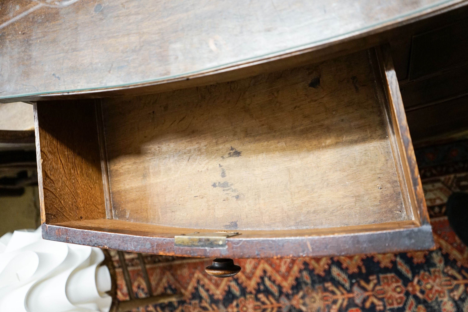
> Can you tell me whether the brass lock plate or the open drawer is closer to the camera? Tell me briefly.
The nearer one is the brass lock plate.
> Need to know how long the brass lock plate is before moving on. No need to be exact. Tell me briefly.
close to 76 mm
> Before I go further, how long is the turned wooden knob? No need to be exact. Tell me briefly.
I'd guess 44 mm.
